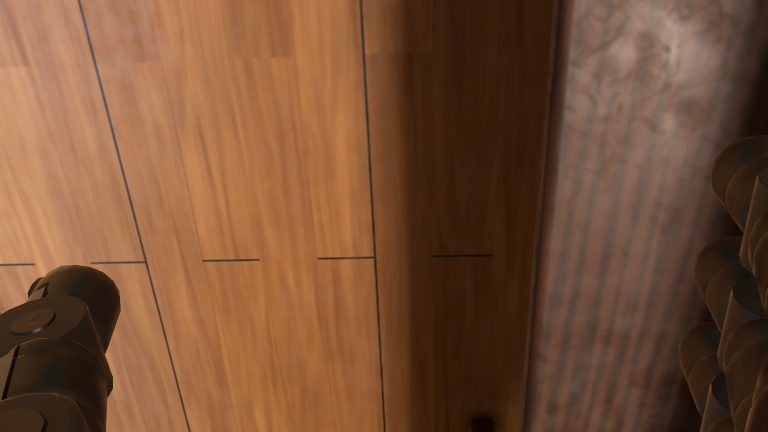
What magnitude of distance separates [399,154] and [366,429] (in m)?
0.769

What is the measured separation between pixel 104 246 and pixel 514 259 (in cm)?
91.6

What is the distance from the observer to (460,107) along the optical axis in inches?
44.92

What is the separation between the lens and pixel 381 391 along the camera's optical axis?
57.86 inches

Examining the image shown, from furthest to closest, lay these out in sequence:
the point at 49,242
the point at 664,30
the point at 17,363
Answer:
the point at 49,242 → the point at 664,30 → the point at 17,363

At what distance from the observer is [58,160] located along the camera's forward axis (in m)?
1.218

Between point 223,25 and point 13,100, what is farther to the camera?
point 13,100

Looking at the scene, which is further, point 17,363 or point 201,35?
point 201,35

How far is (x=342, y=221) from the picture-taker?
1.260 metres

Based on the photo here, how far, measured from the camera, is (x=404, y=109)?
3.761ft

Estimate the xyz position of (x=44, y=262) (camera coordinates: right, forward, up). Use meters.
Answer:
(-0.775, 1.331, -0.106)

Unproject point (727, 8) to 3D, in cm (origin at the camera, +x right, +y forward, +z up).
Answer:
(34.7, 58.9, 21.0)

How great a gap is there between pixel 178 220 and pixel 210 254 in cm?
10.3

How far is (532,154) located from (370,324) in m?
0.543

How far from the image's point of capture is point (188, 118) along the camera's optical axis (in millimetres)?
1169

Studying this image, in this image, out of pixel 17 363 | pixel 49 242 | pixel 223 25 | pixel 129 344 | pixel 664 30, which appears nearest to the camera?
pixel 17 363

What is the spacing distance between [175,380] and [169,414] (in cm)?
12.1

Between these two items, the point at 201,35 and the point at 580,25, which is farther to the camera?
the point at 201,35

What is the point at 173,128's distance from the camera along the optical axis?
1.179 m

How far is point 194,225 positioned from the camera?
1.276 m

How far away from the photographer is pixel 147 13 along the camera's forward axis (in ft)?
3.548

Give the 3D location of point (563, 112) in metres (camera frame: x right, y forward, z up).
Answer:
(0.198, 0.642, 0.114)

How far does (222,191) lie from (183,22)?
345 mm
